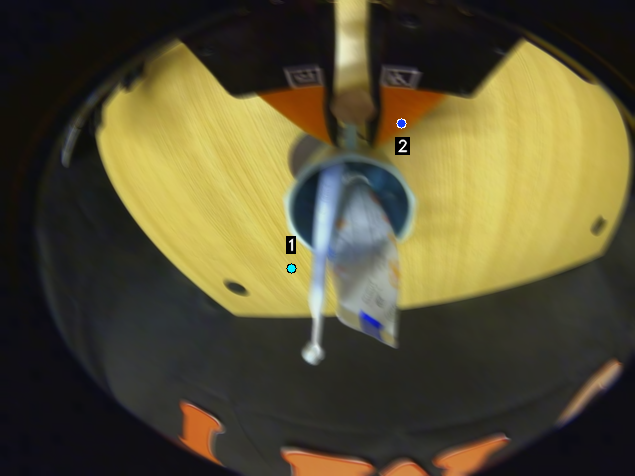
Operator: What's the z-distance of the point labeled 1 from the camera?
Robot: 13.4 inches
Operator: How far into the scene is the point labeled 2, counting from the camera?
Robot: 4.1 inches
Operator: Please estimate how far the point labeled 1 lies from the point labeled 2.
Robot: 11.3 inches
